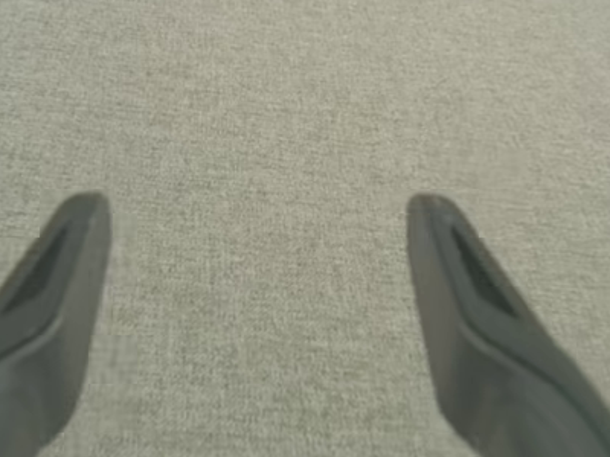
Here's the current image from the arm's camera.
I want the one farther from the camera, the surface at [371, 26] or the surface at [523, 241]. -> surface at [371, 26]
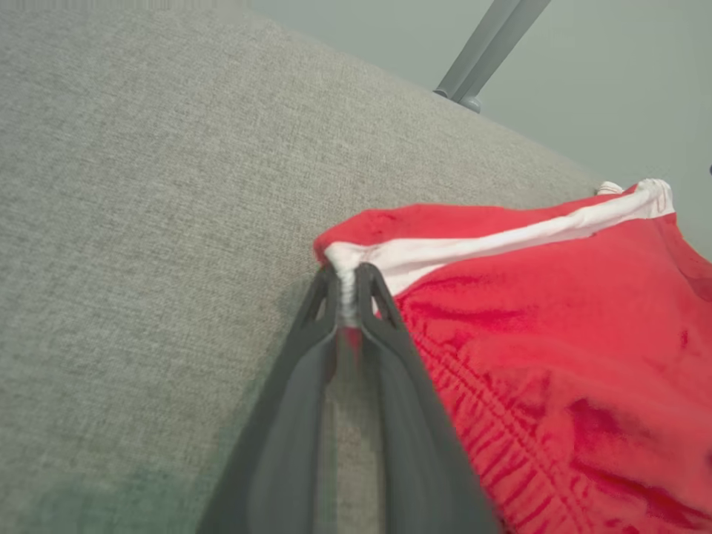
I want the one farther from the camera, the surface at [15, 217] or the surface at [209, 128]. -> surface at [209, 128]
